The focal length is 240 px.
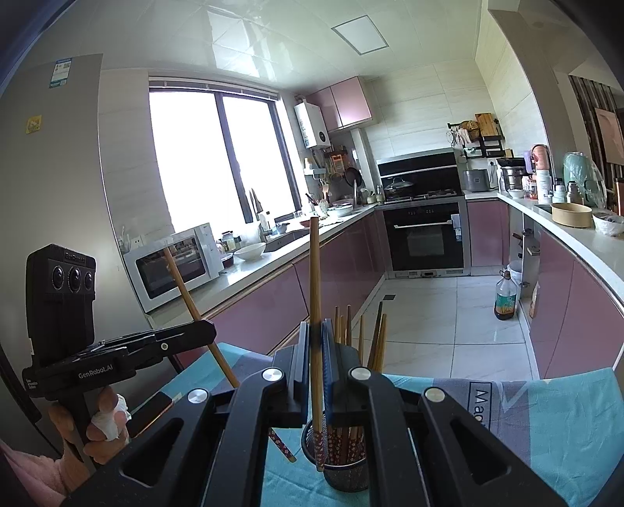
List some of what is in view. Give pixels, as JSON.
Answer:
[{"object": "teal cloth", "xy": [565, 436]}, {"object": "dark mesh holder", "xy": [346, 468]}, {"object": "chopstick", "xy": [315, 293]}]

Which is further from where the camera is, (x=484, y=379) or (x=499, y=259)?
(x=499, y=259)

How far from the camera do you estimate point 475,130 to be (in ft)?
5.813

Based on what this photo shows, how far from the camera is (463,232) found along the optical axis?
1.886 m

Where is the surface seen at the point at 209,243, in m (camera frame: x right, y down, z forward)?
(-0.453, -0.119, 0.969)

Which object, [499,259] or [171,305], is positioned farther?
[499,259]

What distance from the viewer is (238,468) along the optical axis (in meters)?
0.041

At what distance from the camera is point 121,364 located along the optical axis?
108mm

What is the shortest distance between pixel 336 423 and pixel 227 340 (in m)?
0.854

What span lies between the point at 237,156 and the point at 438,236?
6.389 ft

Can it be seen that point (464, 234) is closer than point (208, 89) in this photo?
No

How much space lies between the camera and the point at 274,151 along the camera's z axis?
2.206m

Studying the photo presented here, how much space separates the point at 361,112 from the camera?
2176mm

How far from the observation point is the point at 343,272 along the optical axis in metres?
1.672

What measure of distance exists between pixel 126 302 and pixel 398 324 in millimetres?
1691

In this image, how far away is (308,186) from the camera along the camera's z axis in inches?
92.67

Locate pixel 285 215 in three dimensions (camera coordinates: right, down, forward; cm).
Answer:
(-27.6, -54.7, 231.7)

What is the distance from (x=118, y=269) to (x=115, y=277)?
0.022 meters
